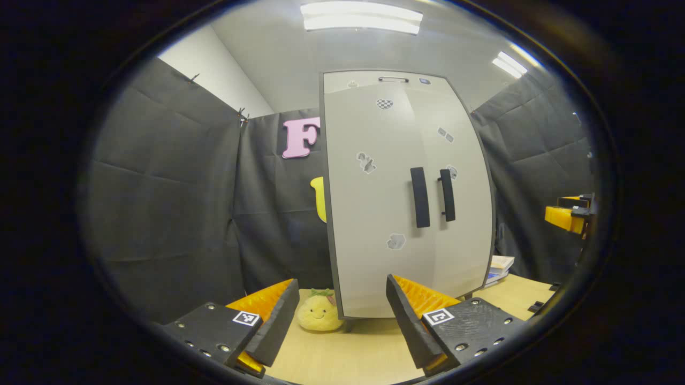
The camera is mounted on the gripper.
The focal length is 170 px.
From where the picture was taken, the surface at (x=225, y=171) is about 37.8 inches away.
The 3D distance between the plush toy at pixel (x=319, y=313) and the surface at (x=279, y=133) comes to 54.1 inches.
The plush toy at pixel (x=319, y=313) appears at a camera distance of 21.3 inches.
The surface at (x=469, y=162) appears at a camera distance of 17.4 inches.
